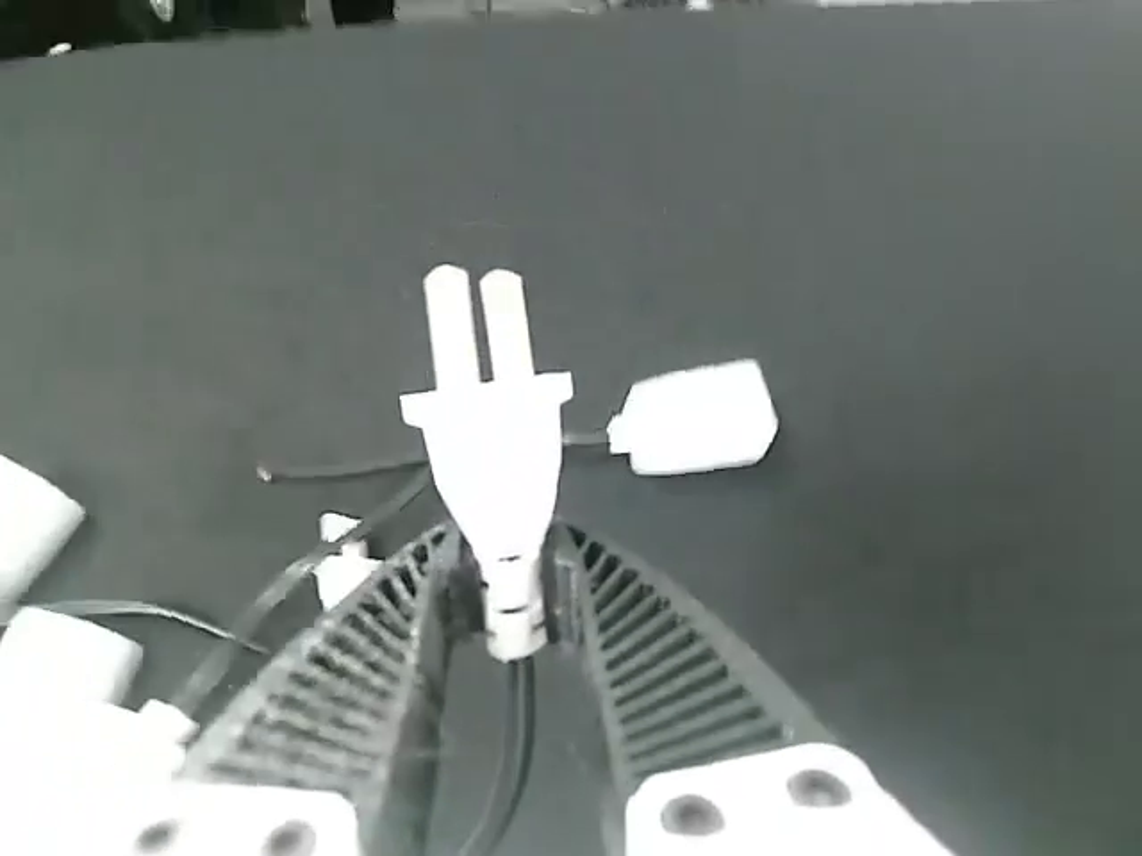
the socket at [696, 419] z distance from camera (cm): 28.5
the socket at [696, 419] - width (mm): 37
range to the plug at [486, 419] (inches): 4.3
